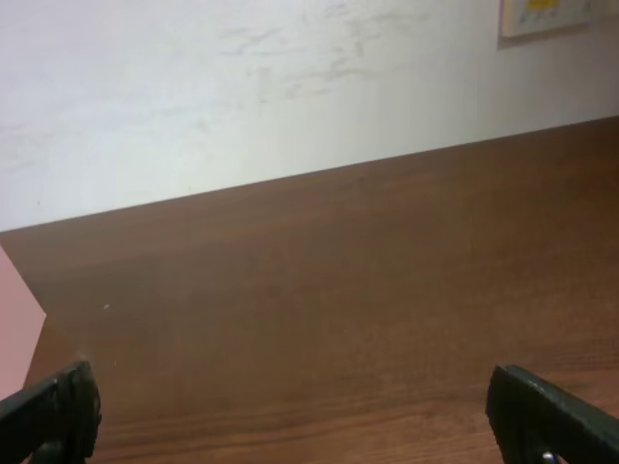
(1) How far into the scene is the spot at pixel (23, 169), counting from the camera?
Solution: 0.577 m.
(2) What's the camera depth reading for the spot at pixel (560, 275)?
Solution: 0.356 m.
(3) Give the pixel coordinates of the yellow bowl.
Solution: Not in frame.
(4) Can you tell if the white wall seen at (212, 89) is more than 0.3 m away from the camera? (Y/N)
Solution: Y.
